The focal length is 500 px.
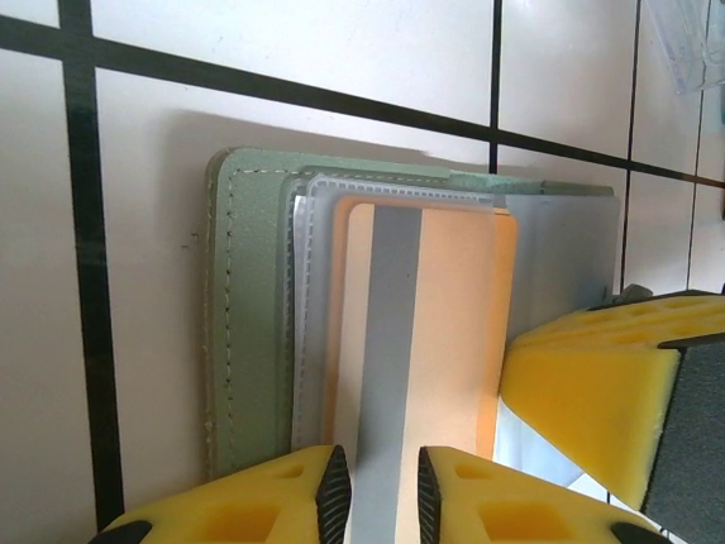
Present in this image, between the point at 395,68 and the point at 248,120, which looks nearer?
the point at 248,120

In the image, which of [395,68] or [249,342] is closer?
[249,342]

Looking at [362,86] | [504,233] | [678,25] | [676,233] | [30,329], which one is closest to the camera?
[30,329]

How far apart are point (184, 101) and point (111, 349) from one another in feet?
0.13

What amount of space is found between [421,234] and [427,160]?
0.02 meters

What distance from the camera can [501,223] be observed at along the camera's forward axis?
0.12 meters

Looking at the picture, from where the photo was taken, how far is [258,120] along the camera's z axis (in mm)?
87

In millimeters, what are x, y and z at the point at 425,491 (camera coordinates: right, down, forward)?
(11, 37, 83)

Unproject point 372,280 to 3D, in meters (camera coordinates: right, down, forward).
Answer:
(0.002, 0.002, 0.094)

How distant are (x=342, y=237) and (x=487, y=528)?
0.05 meters

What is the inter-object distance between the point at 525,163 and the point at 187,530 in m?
0.13

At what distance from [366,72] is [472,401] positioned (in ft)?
0.26

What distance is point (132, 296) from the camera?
0.07 meters

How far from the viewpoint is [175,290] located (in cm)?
7.9

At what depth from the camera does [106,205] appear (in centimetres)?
7.1

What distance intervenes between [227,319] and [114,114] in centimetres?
3.4

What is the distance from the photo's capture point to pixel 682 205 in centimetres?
25.6

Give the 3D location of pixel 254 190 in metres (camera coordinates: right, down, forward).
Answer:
(-0.017, -0.013, 0.081)

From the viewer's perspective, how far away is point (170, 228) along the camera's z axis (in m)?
0.08

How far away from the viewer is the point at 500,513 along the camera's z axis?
0.224ft

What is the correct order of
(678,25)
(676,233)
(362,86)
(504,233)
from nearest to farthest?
(362,86) → (504,233) → (678,25) → (676,233)

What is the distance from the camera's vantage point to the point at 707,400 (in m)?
0.10

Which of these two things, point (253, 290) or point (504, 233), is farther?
point (504, 233)
